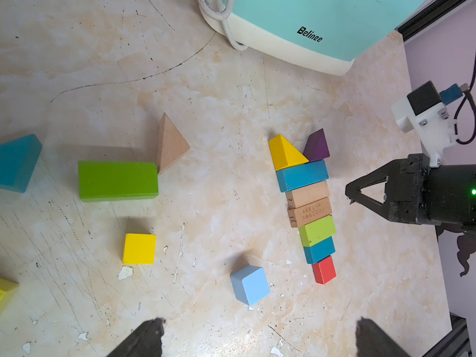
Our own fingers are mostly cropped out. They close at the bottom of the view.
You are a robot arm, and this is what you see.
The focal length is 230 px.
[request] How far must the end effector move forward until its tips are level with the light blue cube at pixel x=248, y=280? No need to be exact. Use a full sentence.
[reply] For the fingertips to be even with the light blue cube at pixel x=248, y=280, the arm must advance 13 centimeters.
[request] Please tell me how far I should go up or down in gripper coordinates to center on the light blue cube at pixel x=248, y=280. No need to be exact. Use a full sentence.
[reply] The gripper's vertical error to the light blue cube at pixel x=248, y=280, expressed in its own frame, is 10 centimeters down.
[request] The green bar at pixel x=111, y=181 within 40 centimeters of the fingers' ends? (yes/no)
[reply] yes
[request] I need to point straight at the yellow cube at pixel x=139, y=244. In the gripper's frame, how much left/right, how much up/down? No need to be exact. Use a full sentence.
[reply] The sideways and vertical offset from the gripper's axis to the yellow cube at pixel x=139, y=244 is 10 centimeters left and 4 centimeters down.
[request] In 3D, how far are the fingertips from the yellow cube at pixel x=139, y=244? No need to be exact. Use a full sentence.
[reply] The gap from the gripper tips to the yellow cube at pixel x=139, y=244 is around 15 centimeters.
